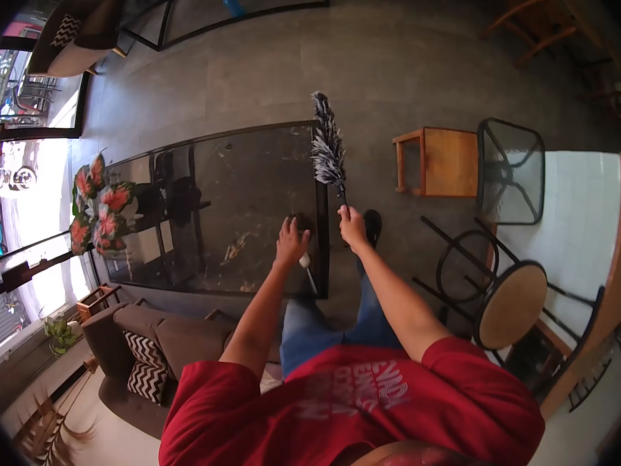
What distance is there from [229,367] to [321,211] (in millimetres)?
590

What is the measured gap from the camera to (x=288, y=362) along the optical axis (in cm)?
58.7

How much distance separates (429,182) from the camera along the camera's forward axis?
80.6 centimetres

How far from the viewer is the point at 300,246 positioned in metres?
0.68

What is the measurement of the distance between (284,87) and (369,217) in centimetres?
87.5

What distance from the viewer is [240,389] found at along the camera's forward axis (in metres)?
0.27

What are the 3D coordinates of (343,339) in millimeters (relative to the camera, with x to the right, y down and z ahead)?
(88, 291, 605)

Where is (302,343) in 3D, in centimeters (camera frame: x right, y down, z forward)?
(-2.4, 31.6, 63.2)

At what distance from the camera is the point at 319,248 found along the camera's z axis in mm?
849

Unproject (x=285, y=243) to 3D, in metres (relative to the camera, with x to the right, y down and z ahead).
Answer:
(-0.072, 0.029, 0.687)

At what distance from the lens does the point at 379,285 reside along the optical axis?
0.50 m

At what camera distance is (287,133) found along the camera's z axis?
74.4 centimetres

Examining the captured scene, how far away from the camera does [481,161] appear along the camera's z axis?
0.72 meters

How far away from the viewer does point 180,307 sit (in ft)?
4.94
